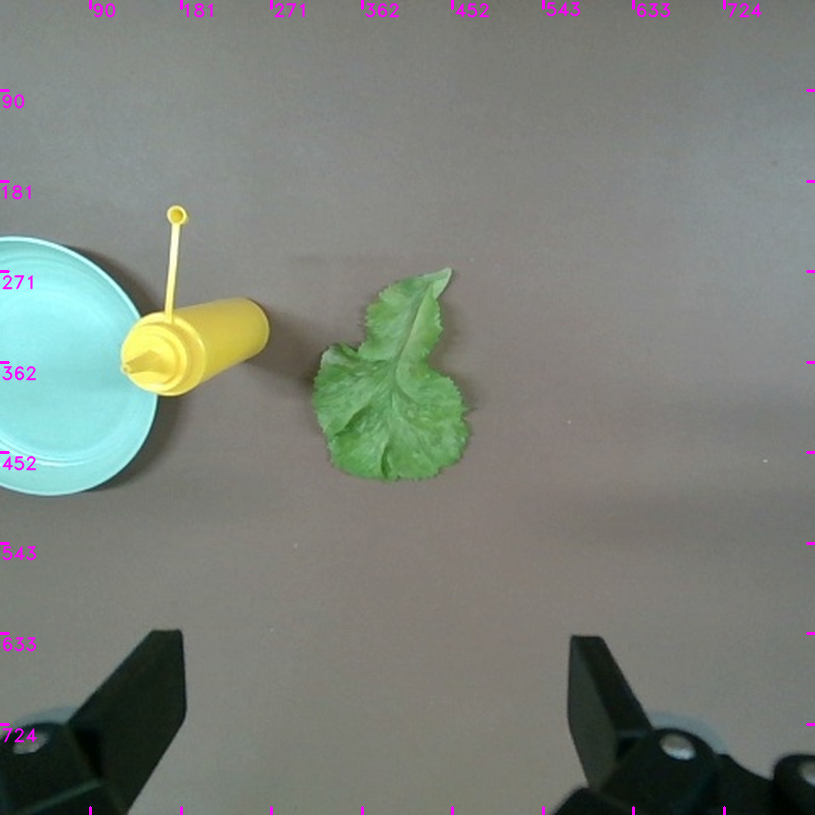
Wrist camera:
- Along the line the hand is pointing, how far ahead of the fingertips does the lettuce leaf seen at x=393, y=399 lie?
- 34.6 centimeters
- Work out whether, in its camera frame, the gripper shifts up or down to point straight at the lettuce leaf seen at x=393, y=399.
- up
